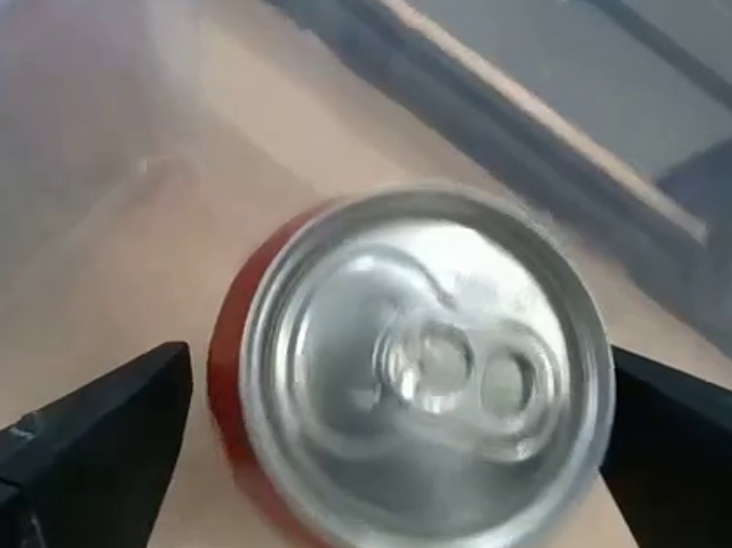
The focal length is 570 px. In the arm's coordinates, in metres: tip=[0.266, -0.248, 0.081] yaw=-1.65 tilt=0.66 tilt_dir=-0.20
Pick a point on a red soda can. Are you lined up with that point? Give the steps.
Red soda can: pixel (421, 374)
Spot straight below the gripper: (393, 373)
Gap right in the image ≈ -0.002 m
Gap up in the image ≈ -0.004 m
Image right, in the arm's axes = (cos(yaw), sin(yaw)) = (cos(-1.65), sin(-1.65)) = (-0.079, -0.997)
Image up, in the arm's axes = (-sin(yaw), cos(yaw)) = (0.997, -0.079)
Move = gap right × image right + gap up × image up = -0.002 × (-0.079, -0.997) + (-0.004) × (0.997, -0.079) = (-0.004, 0.002) m
Goal = tip + move = (0.266, -0.248) + (-0.004, 0.002) = (0.262, -0.246) m
Distance to move = √((-0.004)² + 0.002²) = 0.004 m
Lined up (within 0.02 m)? 0.004 < 0.02, so yes
